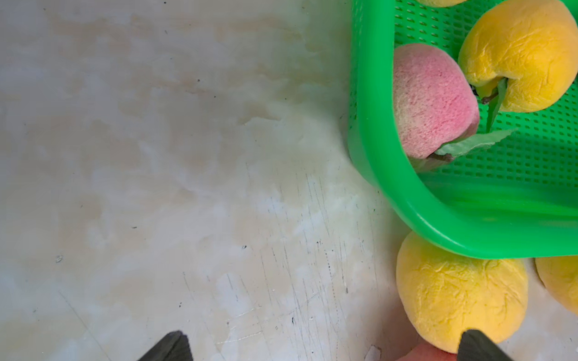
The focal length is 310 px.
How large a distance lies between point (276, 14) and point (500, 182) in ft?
0.726

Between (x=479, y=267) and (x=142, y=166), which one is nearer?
(x=479, y=267)

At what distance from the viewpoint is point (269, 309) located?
7.76 inches

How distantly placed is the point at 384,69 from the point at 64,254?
0.592 ft

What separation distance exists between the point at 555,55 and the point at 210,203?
237mm

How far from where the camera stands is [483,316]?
15.8 centimetres

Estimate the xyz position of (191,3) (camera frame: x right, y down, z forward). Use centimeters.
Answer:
(-5.9, -10.4, 20.0)

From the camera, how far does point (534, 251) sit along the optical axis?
13.2 centimetres

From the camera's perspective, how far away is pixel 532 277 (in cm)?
25.5

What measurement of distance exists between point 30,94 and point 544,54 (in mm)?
302

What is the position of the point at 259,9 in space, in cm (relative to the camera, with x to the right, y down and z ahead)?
(-1.9, -10.8, 21.0)

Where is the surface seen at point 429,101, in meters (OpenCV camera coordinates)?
(0.075, -0.039, 0.156)

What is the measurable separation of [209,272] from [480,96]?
9.18 inches

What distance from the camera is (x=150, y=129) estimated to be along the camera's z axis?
18.8 centimetres

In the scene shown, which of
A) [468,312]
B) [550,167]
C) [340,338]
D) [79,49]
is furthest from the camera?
[550,167]

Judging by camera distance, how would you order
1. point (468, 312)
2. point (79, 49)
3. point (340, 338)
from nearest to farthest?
point (468, 312), point (79, 49), point (340, 338)

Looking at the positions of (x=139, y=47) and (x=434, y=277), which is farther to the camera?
(x=139, y=47)

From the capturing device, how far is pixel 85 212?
0.177 m

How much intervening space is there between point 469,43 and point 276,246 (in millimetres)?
196

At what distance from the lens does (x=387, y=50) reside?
12.3 cm

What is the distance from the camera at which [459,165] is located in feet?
0.783

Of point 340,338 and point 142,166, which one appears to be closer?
point 142,166

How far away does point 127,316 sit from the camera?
17.9cm
